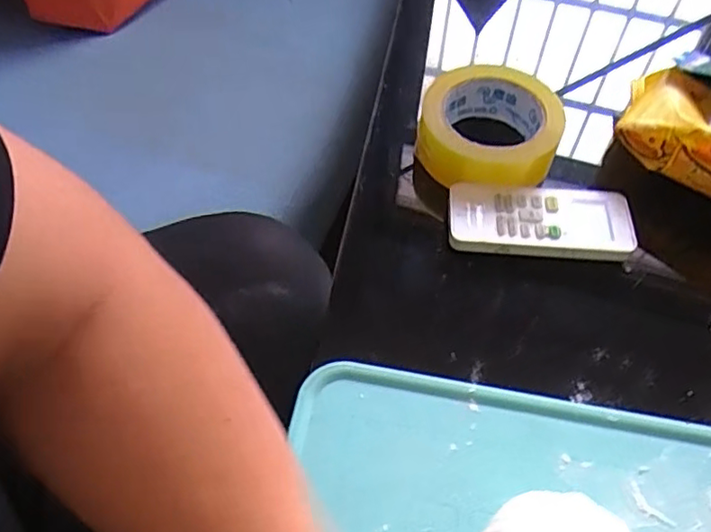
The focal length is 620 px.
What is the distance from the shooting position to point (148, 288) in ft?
0.746

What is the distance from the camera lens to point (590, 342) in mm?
409

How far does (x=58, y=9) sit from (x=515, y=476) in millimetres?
676

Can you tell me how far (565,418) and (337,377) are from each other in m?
0.141

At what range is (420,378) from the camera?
1.269 feet

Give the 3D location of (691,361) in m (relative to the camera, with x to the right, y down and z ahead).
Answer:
(0.219, 0.062, 0.403)

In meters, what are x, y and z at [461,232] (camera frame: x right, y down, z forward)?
(0.074, -0.024, 0.436)

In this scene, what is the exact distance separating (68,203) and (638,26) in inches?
102.93

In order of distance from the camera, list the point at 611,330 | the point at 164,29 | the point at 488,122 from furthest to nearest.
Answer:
1. the point at 164,29
2. the point at 488,122
3. the point at 611,330

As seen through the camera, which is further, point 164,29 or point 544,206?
point 164,29

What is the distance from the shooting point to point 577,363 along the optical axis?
0.400 metres

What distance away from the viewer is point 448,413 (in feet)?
1.238

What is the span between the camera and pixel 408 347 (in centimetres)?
40.9

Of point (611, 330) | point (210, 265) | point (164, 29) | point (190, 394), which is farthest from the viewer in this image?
point (164, 29)

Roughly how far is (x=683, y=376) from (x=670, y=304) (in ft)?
0.172

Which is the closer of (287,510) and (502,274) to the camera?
(287,510)

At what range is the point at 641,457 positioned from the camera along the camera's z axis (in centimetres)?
36.5

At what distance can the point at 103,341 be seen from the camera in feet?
0.686

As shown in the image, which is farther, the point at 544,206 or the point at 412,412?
the point at 544,206

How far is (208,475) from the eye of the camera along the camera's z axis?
227mm

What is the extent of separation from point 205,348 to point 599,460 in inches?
9.89

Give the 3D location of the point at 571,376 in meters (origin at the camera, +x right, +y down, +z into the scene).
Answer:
(0.137, 0.071, 0.394)

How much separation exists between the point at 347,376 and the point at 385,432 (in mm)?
41
